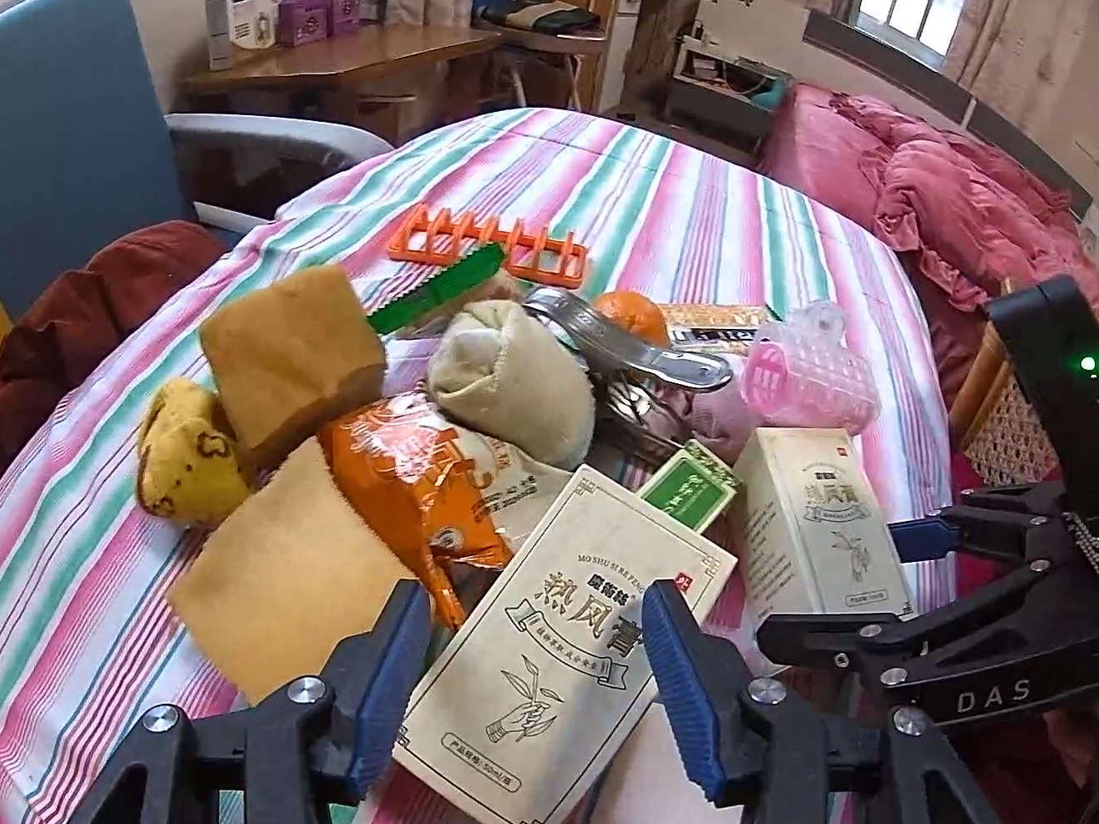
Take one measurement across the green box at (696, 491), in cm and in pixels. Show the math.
Actual size ≈ 3.3 cm
Edge pixels: (663, 464), (721, 513)
Apparent size = √((721 - 663)² + (513 - 464)²) = 76 px
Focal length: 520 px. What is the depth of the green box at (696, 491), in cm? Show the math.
Depth = focal length · actual size / apparent size = 520 · 3.3 / 76 = 22.6 cm
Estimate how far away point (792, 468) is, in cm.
19.8
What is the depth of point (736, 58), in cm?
176.5
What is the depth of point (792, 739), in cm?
6.3
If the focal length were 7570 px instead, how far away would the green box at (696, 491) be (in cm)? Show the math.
Depth = focal length · actual size / apparent size = 7570 · 3.3 / 76 = 328.7 cm
